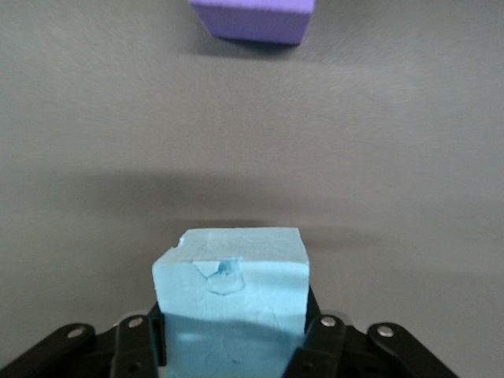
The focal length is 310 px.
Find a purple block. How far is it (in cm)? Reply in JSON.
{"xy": [279, 21], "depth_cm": 16.5}
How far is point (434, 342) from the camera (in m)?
0.24
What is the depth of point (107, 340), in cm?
11.1
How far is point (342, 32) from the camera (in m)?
0.20
